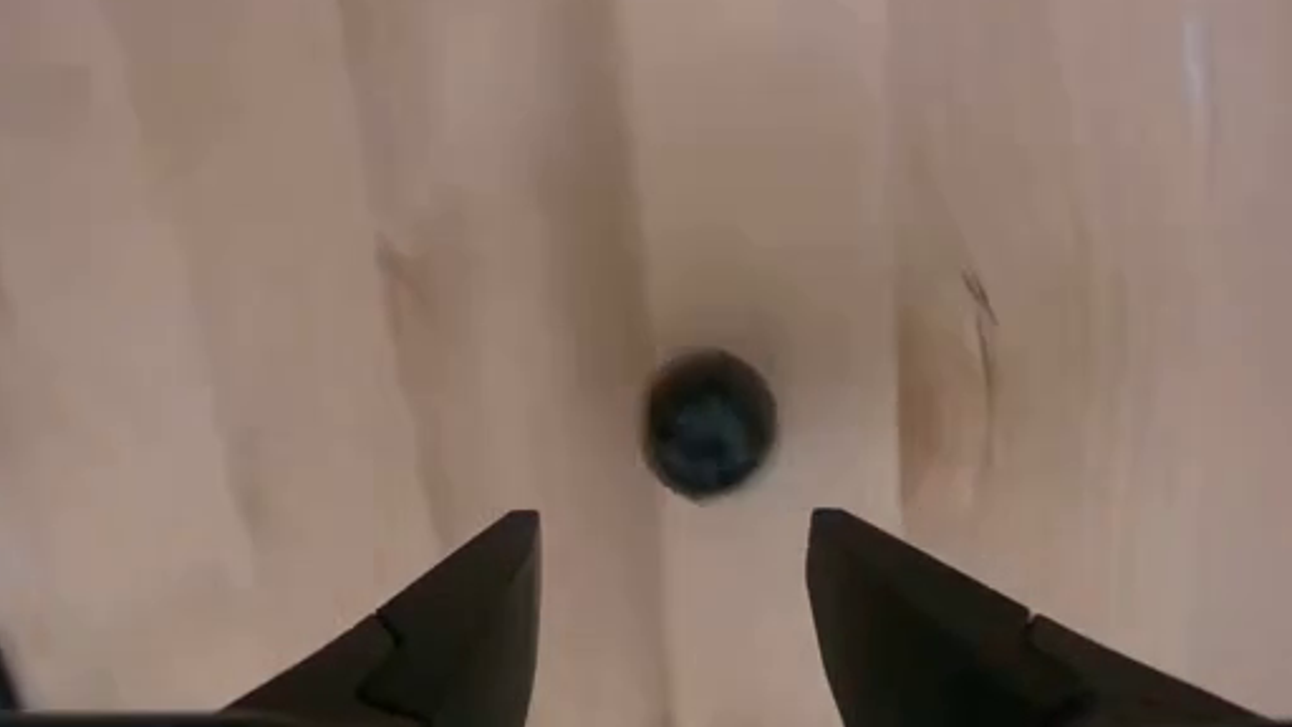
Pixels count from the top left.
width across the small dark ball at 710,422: 0.021 metres
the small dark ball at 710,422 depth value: 0.131 metres
